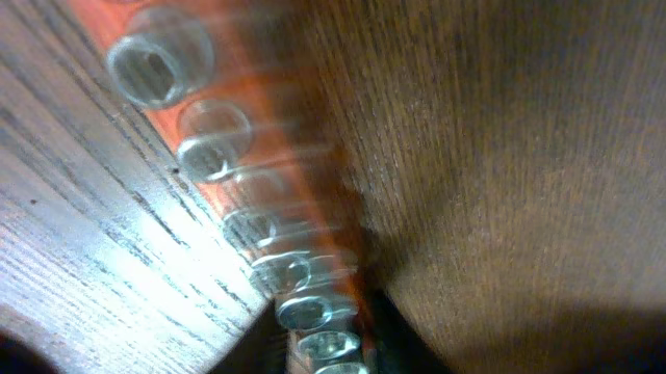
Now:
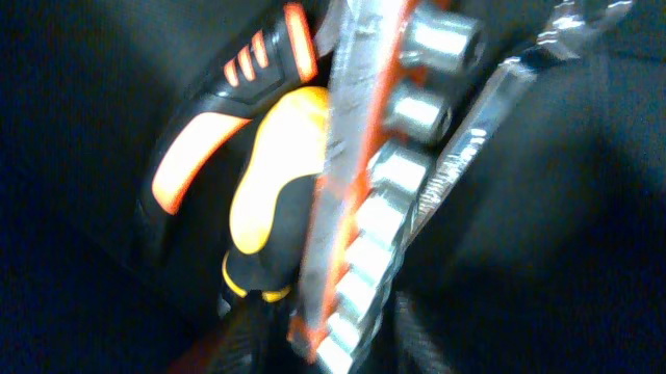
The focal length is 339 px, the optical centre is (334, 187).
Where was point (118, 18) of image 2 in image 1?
out of view
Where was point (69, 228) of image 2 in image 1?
out of view
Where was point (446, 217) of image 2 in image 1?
out of view
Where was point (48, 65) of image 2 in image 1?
out of view
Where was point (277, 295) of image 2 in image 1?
out of view
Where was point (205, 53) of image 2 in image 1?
out of view
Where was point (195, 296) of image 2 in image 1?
out of view
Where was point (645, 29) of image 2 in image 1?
out of view
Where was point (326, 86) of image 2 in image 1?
out of view
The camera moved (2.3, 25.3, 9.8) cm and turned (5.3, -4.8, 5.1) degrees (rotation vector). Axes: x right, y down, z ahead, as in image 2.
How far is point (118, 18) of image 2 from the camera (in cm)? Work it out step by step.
Same point in image 1: out of view, so can't triangulate
Depth by eye ≈ 8.8 cm
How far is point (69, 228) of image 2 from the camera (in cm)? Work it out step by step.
Same point in image 1: out of view, so can't triangulate
Depth by eye ≈ 11.5 cm
